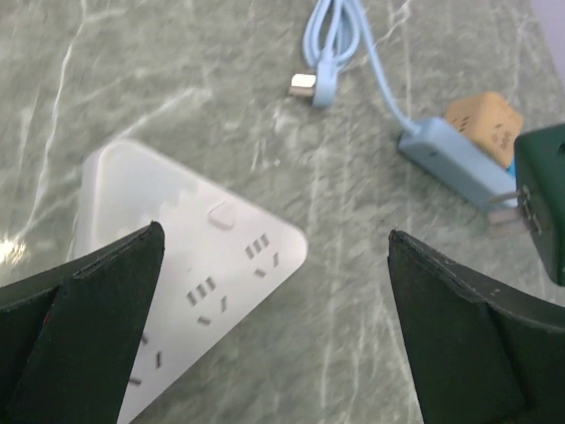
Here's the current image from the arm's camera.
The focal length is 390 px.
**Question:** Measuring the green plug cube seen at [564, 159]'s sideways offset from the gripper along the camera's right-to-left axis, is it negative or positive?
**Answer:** negative

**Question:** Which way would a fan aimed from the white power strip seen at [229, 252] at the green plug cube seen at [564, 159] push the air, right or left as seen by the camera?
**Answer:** right

